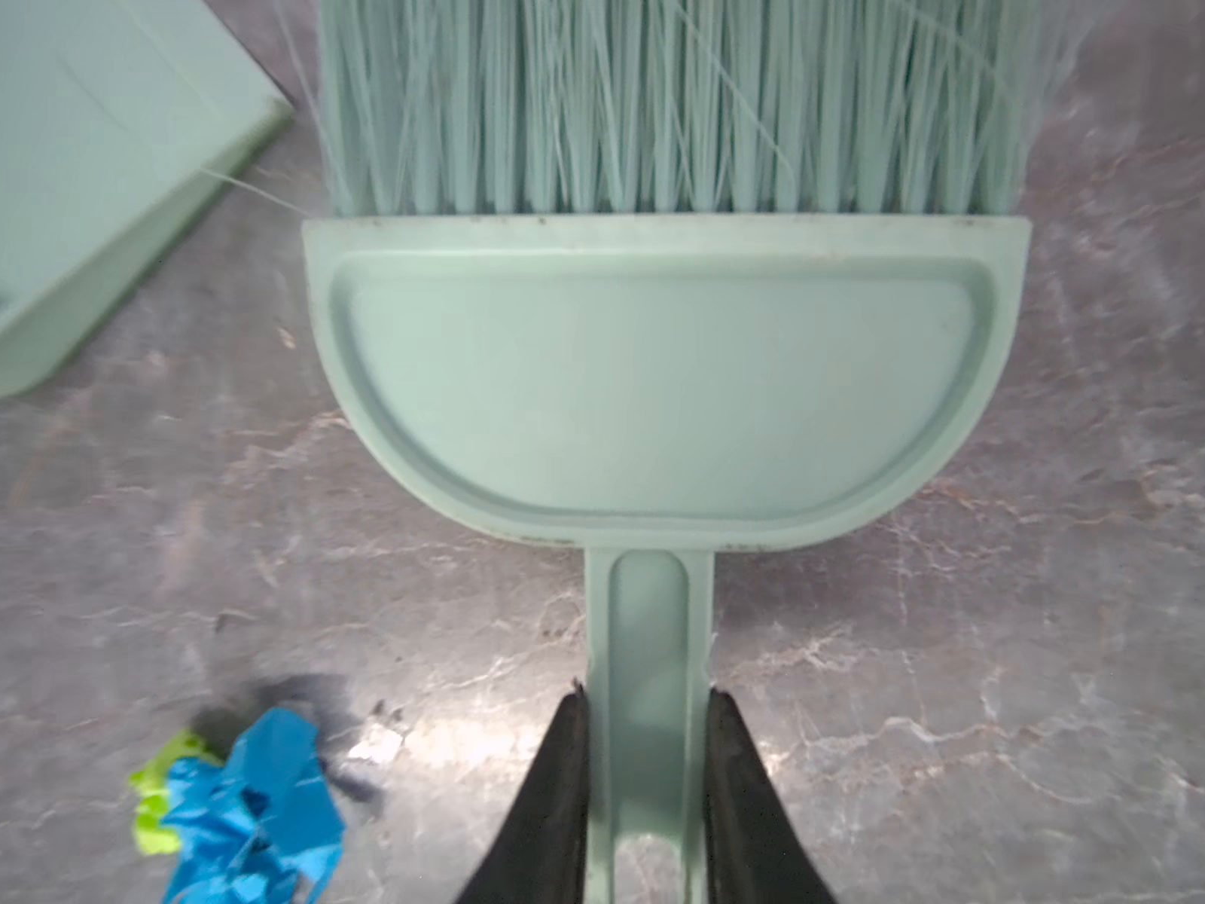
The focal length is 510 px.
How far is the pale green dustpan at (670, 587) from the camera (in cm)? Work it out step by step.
Physical size ≈ 10.6 cm
Edges: (666, 216), (673, 842)
Size in pixels = √((673 - 666)² + (842 - 216)²) = 626 px
Distance = focal length × physical size / size in pixels = 510 × 10.6 / 626 = 8.6 cm
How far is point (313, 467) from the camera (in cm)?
13.4
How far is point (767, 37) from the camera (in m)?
0.085
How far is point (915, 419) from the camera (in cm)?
8.8
